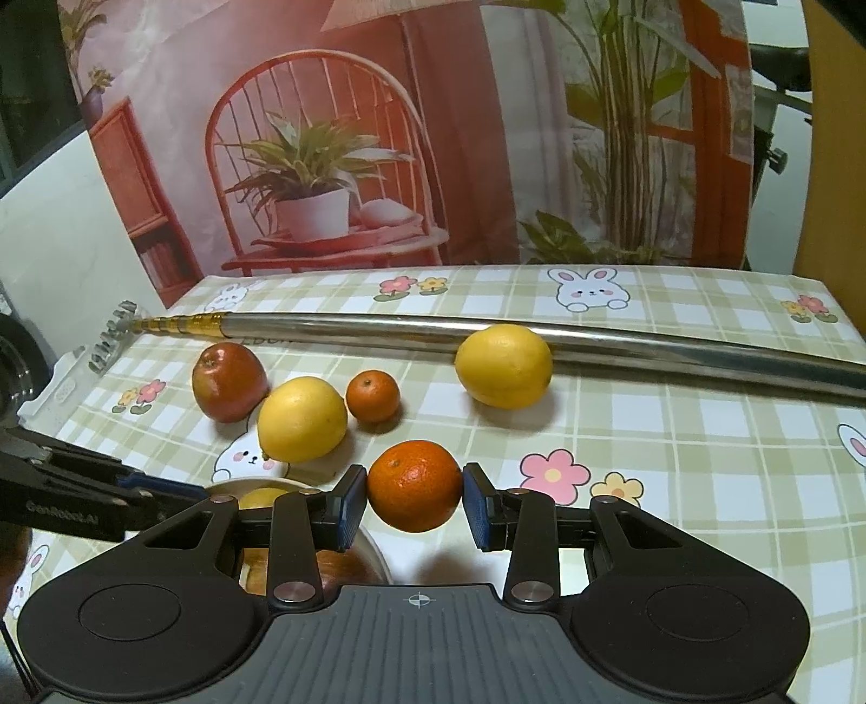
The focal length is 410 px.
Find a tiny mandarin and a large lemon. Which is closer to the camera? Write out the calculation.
Tiny mandarin: at (416, 480), depth: about 12.8 cm
Large lemon: at (503, 365), depth: about 23.6 cm
Depths: 12.8 < 23.6
Closer to the camera: tiny mandarin
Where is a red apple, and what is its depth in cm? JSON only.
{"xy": [230, 379], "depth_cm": 29.2}
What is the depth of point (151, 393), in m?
0.38
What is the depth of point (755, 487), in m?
0.17
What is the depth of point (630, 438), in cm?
22.3
